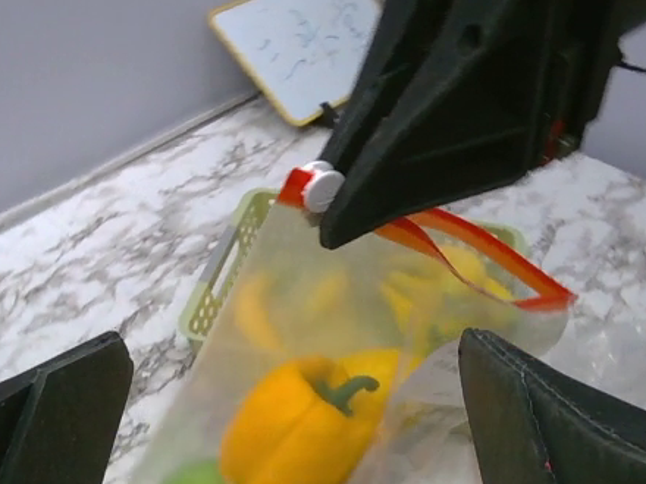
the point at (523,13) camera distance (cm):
17.0
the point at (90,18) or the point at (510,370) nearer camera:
point at (510,370)
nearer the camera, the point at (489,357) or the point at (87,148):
point at (489,357)
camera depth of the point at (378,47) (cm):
19.5
